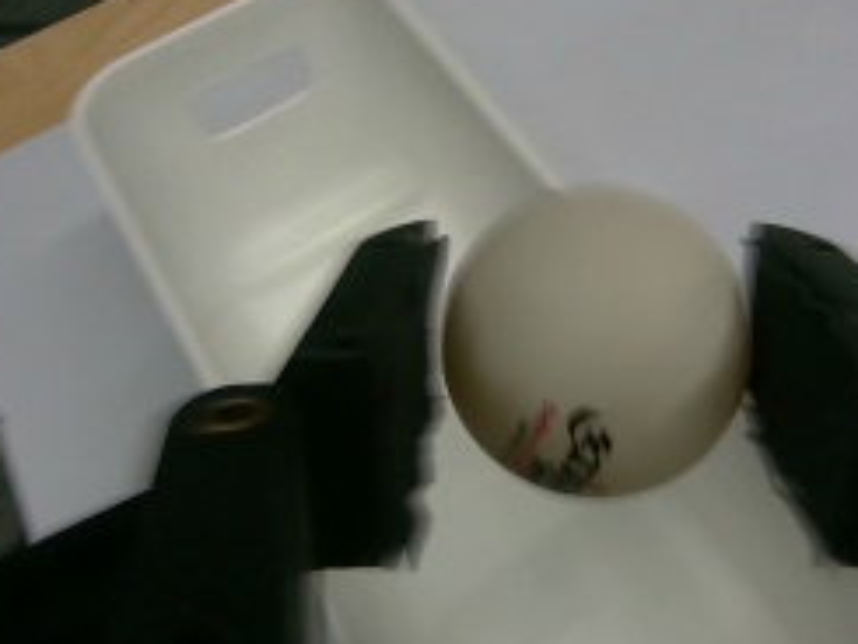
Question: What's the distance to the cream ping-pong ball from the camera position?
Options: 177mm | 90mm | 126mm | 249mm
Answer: 90mm

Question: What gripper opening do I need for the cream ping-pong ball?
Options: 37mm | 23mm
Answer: 37mm

